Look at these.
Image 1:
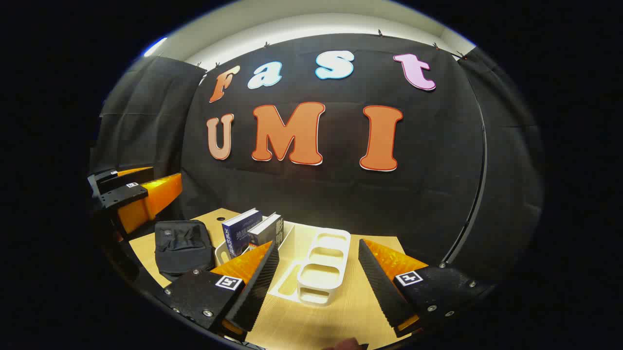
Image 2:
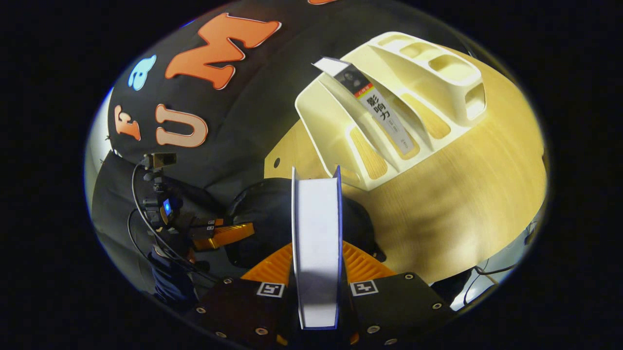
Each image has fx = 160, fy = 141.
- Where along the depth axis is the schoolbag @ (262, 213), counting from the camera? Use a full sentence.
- The schoolbag @ (262, 213) has a depth from the camera of 24.9 centimetres.
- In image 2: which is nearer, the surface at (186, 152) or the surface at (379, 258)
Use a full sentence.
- Of the surface at (186, 152) and the surface at (379, 258), the lower depth value goes to the surface at (379, 258).
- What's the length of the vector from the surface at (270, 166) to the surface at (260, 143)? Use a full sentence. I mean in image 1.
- The 3D distance between the surface at (270, 166) and the surface at (260, 143) comes to 13.9 centimetres.
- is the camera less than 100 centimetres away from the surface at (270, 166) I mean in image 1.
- yes
